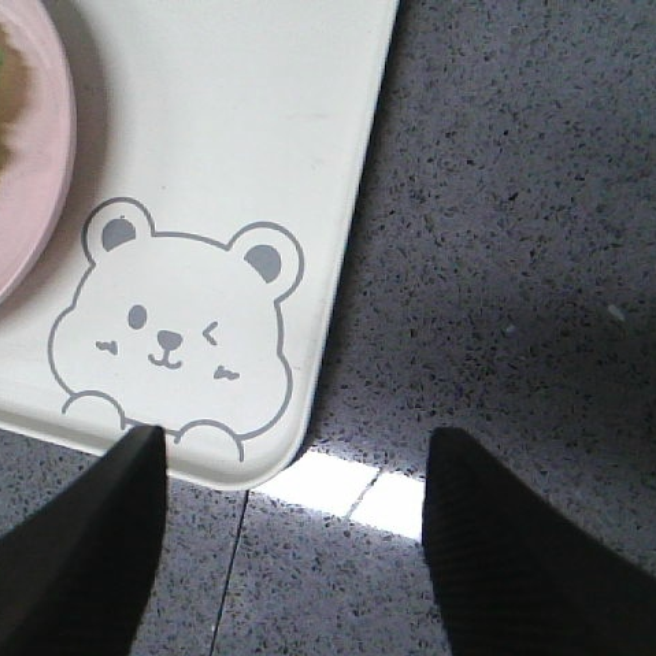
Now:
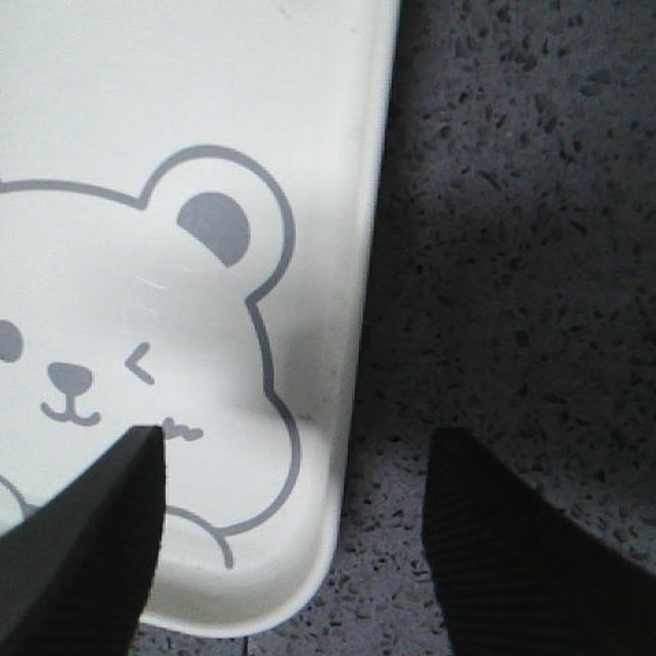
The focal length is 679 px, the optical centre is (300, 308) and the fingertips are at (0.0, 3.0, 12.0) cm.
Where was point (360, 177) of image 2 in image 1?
[338, 243]
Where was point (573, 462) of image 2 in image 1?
[436, 402]
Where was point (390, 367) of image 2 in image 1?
[346, 345]
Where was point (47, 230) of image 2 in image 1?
[174, 258]
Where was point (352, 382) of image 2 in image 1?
[323, 351]
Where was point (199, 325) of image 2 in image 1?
[246, 313]
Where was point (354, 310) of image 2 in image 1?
[329, 310]
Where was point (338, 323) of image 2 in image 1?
[321, 315]
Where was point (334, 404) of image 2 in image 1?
[313, 361]
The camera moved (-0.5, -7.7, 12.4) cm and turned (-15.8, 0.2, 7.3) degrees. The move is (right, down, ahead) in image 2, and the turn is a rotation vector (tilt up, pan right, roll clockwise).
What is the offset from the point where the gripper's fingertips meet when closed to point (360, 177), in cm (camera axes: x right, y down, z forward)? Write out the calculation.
Match in image 1: (338, 243)
Lens distortion: small
Without the rotation = (338, 243) rotated by (15.8, -0.2, -7.3) degrees = (316, 40)
Shift in y = 40 - 177 = -137 px
Pixels from centre = 40 - 308 = -268 px
Depth = (focal length * move down - pixels from centre * move ahead) / shift = (679 * (-7.7) - (-268) * 12.4) / (-137) = (-5228.3 - (-3323.2)) / (-137) = -1905.1 / (-137) = 13.9 cm
Right of the camera = (x - centre x) * depth / focal length = (360 - 300) * 13.9 / 679 = 1.2 cm
Down from the camera = (y - centre y) * depth / focal length = (177 - 308) * 13.9 / 679 = -2.7 cm
From the fingertips = (right, down, depth) - fingertips = (1.2, -2.7, 13.9) - (0.0, 3.0, 12.0) = (1.2, -5.7, 1.9) cm
Would the fingertips close on that exact spot? no
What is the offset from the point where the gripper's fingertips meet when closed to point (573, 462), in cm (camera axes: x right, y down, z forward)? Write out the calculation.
Match in image 1: (436, 402)
Lens distortion: small
Without the rotation = (436, 402) rotated by (15.8, -0.2, -7.3) degrees = (433, 196)
Shift in y = 196 - 462 = -266 px
Pixels from centre = 196 - 308 = -112 px
Depth = (focal length * move down - pixels from centre * move ahead) / shift = (679 * (-7.7) - (-112) * 12.4) / (-266) = (-5228.3 - (-1388.8)) / (-266) = -3839.5 / (-266) = 14.4 cm
Right of the camera = (x - centre x) * depth / focal length = (573 - 300) * 14.4 / 679 = 5.8 cm
Down from the camera = (y - centre y) * depth / focal length = (462 - 308) * 14.4 / 679 = 3.3 cm
From the fingertips = (right, down, depth) - fingertips = (5.8, 3.3, 14.4) - (0.0, 3.0, 12.0) = (5.8, 0.3, 2.4) cm
Would the fingertips close on that exact spot? no
